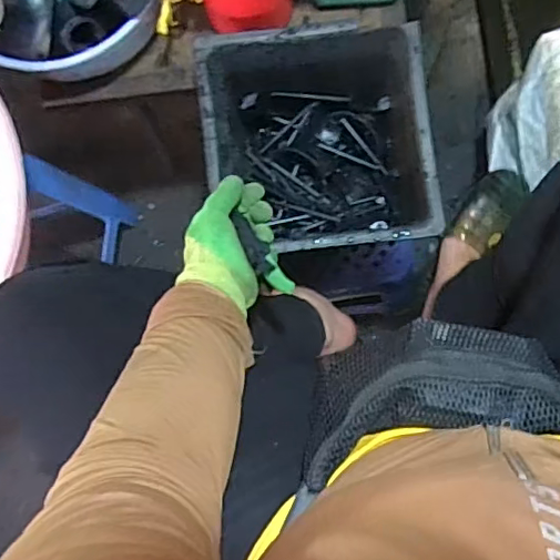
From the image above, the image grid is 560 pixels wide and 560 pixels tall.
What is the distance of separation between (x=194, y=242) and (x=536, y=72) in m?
0.594

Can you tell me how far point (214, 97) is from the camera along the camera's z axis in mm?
706

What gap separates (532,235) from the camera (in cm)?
53.3

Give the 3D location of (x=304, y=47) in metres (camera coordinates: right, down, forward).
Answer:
(0.030, -0.263, 0.715)

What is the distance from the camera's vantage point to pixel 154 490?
0.948 feet

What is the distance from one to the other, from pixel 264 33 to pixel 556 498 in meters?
0.601

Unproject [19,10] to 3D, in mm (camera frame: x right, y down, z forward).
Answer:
(-275, -286, 696)

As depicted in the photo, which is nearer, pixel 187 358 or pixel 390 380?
pixel 390 380

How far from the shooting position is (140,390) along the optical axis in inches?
15.31

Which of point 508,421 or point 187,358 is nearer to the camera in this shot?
point 508,421

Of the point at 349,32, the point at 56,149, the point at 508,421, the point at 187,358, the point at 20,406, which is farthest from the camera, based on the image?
the point at 56,149

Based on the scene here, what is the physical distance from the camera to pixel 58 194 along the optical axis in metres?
0.962

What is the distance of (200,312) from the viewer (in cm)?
47.3

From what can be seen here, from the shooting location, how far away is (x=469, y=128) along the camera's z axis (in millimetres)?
1193

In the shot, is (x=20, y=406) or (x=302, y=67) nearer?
(x=20, y=406)

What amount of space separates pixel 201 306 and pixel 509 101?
27.13 inches

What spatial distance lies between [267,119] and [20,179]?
1.034 ft

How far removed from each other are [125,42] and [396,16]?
0.319 m

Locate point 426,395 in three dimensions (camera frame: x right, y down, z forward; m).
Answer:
(0.090, 0.071, 0.367)

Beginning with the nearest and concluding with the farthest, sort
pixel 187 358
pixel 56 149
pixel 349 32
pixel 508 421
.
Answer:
pixel 508 421, pixel 187 358, pixel 349 32, pixel 56 149

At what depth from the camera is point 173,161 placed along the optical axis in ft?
3.842

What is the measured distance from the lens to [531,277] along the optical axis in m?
0.529

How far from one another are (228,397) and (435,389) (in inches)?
5.69
